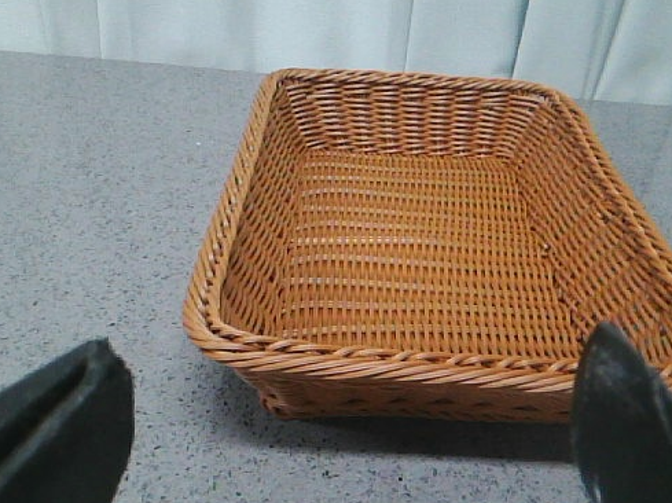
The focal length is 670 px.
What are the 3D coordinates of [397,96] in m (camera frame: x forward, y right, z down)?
(0.539, 0.050, -0.124)

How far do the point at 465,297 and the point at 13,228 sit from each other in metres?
0.29

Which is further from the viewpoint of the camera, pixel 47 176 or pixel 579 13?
pixel 579 13

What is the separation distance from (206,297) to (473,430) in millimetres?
145

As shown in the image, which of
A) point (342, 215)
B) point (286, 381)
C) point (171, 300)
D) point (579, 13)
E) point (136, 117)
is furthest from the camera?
point (579, 13)

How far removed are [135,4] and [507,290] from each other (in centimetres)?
48.9

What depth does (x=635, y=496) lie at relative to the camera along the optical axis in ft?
0.28

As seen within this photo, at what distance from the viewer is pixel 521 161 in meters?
0.53

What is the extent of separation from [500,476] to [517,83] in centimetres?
34.2

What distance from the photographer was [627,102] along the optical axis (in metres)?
0.72

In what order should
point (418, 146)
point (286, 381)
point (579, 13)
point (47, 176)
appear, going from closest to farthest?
point (286, 381)
point (47, 176)
point (418, 146)
point (579, 13)

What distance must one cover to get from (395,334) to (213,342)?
12.5 cm

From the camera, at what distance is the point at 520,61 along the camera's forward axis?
27.46 inches

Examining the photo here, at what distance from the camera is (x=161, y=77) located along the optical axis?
0.69 metres

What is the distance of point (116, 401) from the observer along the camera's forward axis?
3.70 inches

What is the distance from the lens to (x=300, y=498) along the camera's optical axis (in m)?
0.29

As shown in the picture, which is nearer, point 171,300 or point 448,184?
point 171,300

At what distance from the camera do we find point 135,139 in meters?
0.57

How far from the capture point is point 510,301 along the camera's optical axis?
39.6 cm

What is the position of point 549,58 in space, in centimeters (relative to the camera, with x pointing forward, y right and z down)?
(69.5, 22.2, -20.2)

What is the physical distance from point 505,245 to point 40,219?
309 millimetres

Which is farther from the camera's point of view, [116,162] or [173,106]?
[173,106]

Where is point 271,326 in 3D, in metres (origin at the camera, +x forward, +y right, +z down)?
(0.361, -0.034, 0.040)
